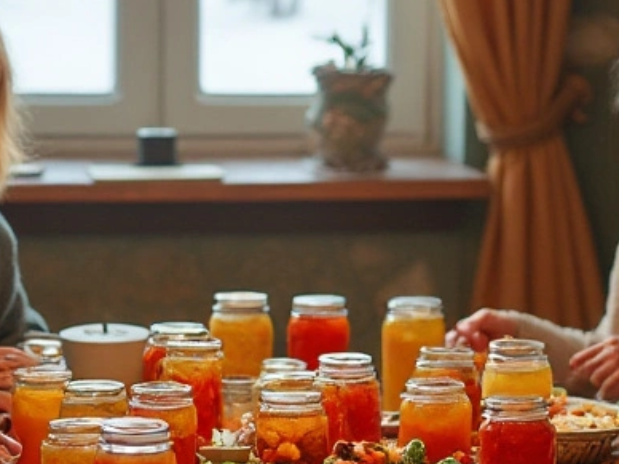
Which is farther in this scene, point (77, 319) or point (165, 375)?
point (77, 319)

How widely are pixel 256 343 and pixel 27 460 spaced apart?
552mm

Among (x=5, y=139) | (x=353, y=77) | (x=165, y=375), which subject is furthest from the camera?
(x=353, y=77)

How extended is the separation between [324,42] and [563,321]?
2.70 feet

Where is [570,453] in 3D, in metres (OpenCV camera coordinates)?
(0.32, 0.27, 2.27)

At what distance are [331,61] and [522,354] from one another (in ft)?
5.94

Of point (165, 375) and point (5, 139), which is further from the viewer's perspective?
point (5, 139)

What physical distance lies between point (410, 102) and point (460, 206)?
0.33m

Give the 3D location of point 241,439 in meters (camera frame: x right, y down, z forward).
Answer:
(-0.08, 0.26, 2.28)

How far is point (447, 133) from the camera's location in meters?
4.21

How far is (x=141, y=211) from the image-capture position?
396 centimetres

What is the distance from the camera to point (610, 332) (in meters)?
3.22

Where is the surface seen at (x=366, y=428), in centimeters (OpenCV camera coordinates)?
(7, 24, 226)

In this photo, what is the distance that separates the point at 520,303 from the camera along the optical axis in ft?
12.9

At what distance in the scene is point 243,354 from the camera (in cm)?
265

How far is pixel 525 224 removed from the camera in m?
3.93

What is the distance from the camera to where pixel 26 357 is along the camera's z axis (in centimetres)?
261

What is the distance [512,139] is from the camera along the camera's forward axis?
3915mm

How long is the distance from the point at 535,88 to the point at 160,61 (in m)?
0.85

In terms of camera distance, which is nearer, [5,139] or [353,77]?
[5,139]

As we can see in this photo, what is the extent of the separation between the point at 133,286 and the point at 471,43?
897 millimetres

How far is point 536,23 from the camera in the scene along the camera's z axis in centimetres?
389

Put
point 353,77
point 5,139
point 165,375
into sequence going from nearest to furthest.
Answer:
point 165,375, point 5,139, point 353,77
